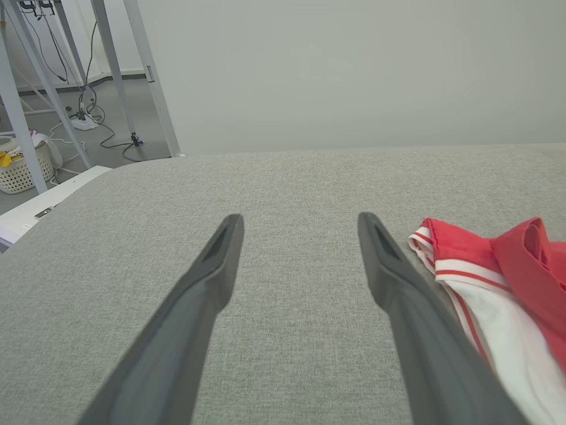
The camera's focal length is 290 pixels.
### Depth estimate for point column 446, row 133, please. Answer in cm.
59.8 centimeters.

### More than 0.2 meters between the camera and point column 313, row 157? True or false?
True.

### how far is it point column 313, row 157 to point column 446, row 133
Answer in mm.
380 millimeters.

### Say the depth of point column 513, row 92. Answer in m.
0.541 meters.

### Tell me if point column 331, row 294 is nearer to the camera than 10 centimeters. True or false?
False.

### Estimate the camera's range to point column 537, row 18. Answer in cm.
46.4 centimeters.

